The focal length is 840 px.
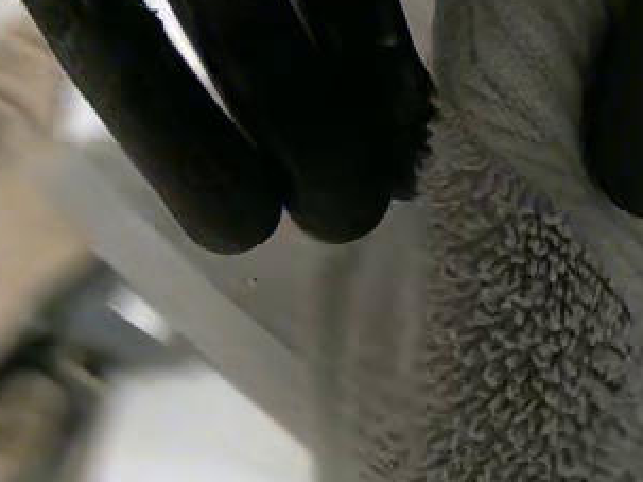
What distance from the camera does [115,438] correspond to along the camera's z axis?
0.973 ft

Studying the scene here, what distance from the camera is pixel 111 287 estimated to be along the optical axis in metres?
0.284

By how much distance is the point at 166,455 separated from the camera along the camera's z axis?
0.281 m

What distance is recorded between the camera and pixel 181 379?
0.957 ft

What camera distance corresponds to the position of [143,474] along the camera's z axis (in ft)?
0.926

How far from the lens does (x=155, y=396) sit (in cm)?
29.5

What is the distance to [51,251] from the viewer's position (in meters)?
0.282

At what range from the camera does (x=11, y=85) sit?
44.4cm

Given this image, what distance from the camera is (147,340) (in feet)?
0.932
